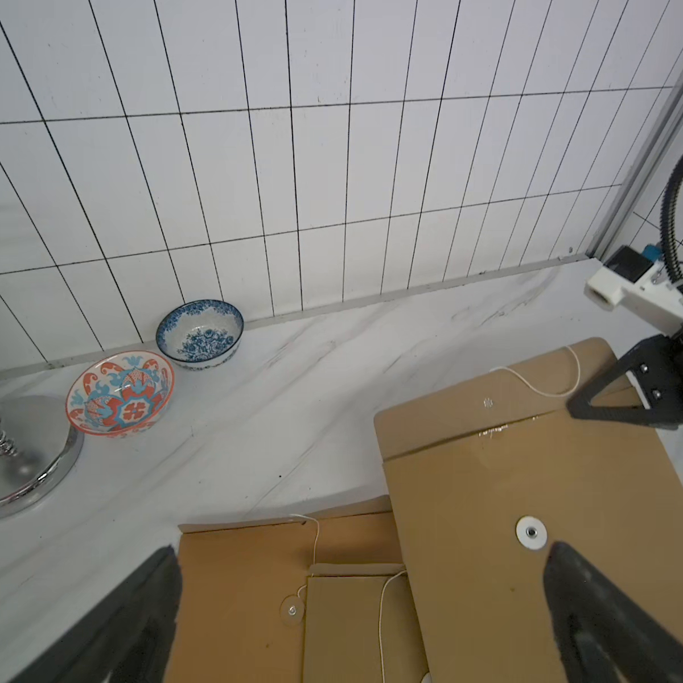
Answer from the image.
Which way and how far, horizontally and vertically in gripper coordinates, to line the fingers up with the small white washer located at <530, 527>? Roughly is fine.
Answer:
right by 15 cm, down by 17 cm
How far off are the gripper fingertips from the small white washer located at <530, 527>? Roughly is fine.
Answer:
27 cm
